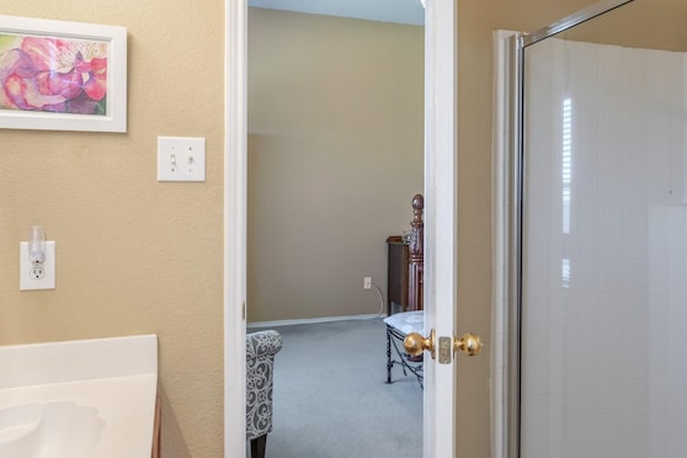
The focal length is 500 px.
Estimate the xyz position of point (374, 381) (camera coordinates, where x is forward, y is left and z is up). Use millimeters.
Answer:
(3150, -200, -958)

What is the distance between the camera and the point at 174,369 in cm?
136

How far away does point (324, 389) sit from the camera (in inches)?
119

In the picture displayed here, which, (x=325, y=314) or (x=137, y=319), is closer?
(x=137, y=319)

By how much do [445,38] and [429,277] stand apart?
20.9 inches

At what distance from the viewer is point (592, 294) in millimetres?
1760

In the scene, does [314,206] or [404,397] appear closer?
[404,397]

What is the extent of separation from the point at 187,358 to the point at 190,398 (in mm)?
108

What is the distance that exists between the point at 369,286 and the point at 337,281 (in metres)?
0.31

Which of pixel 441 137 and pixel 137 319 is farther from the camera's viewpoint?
pixel 137 319

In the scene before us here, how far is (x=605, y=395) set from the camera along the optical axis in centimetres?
178

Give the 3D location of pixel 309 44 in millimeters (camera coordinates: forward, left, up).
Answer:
(4384, 299, 1639)

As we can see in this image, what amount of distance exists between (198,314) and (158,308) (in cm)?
10

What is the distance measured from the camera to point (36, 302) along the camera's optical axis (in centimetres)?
126

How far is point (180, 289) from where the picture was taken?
1.35 m

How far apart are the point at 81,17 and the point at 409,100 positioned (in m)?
3.76

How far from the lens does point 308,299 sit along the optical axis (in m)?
4.51

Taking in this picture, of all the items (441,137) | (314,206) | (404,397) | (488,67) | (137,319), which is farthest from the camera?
(314,206)

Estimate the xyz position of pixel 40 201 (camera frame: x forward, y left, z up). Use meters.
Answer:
(1.25, 0.74, 0.07)

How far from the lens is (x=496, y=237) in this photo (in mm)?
1637

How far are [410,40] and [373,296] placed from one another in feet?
8.10

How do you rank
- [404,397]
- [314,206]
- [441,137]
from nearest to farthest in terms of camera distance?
[441,137], [404,397], [314,206]

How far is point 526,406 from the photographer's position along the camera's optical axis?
1654 millimetres
